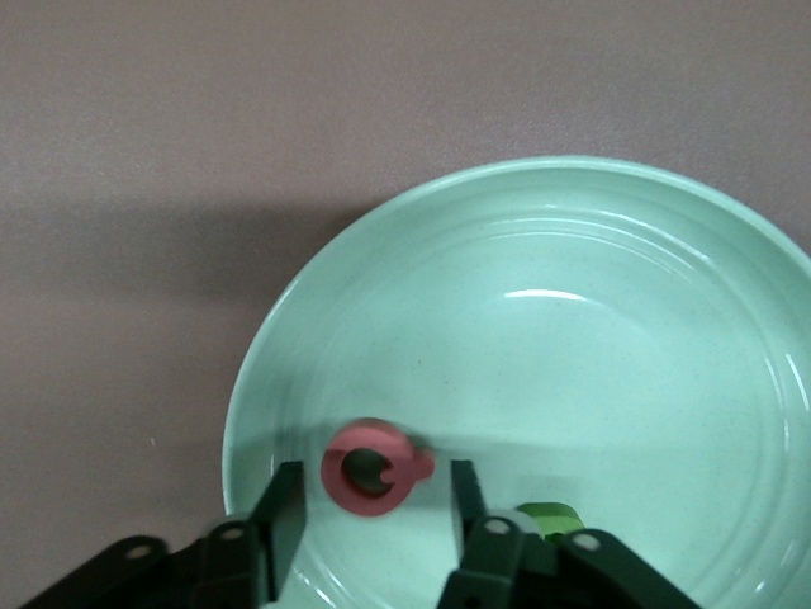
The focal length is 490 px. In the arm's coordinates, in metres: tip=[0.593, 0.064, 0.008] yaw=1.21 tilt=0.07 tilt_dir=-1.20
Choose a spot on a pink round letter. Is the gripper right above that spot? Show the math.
Pink round letter: at (340, 482)
Where the gripper would land: (376, 482)
Gap right in the image ≈ -0.011 m
Gap up in the image ≈ 0.001 m
Image right, in the arm's axes = (cos(yaw), sin(yaw)) = (cos(1.21), sin(1.21)) = (0.353, 0.936)
Image up, in the arm's axes = (-sin(yaw), cos(yaw)) = (-0.936, 0.353)
Move = gap right * image right + gap up * image up = -0.011 * (0.353, 0.936) + 0.001 * (-0.936, 0.353) = (-0.005, -0.010) m
New position = tip + move = (0.593, 0.064) + (-0.005, -0.010) = (0.588, 0.054) m
Length of the move = sqrt((-0.005)^2 + (-0.010)^2) = 0.011 m
Lined up (within 0.02 m)? 0.011 < 0.02, so yes
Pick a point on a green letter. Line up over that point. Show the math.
Green letter: at (548, 518)
Where the gripper would land: (376, 482)
Gap right in the image ≈ 0.058 m
Gap up in the image ≈ -0.012 m
Image right, in the arm's axes = (cos(yaw), sin(yaw)) = (cos(1.21), sin(1.21)) = (0.353, 0.936)
Image up, in the arm's axes = (-sin(yaw), cos(yaw)) = (-0.936, 0.353)
Move = gap right * image right + gap up * image up = 0.058 * (0.353, 0.936) + (-0.012) * (-0.936, 0.353) = (0.032, 0.050) m
New position = tip + move = (0.593, 0.064) + (0.032, 0.050) = (0.625, 0.114) m
Length of the move = sqrt(0.032^2 + 0.050^2) = 0.059 m
Lined up to begin with (within 0.02 m)? 0.059 >= 0.02, so no
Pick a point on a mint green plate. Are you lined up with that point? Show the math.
Mint green plate: at (608, 343)
Where the gripper would land: (376, 482)
Gap right in the image ≈ 0.077 m
Gap up in the image ≈ 0.047 m
Image right, in the arm's axes = (cos(yaw), sin(yaw)) = (cos(1.21), sin(1.21)) = (0.353, 0.936)
Image up, in the arm's axes = (-sin(yaw), cos(yaw)) = (-0.936, 0.353)
Move = gap right * image right + gap up * image up = 0.077 * (0.353, 0.936) + 0.047 * (-0.936, 0.353) = (-0.017, 0.089) m
New position = tip + move = (0.593, 0.064) + (-0.017, 0.089) = (0.576, 0.153) m
Length of the move = sqrt((-0.017)^2 + 0.089^2) = 0.091 m
Lined up (within 0.02 m)? 0.091 >= 0.02, so no
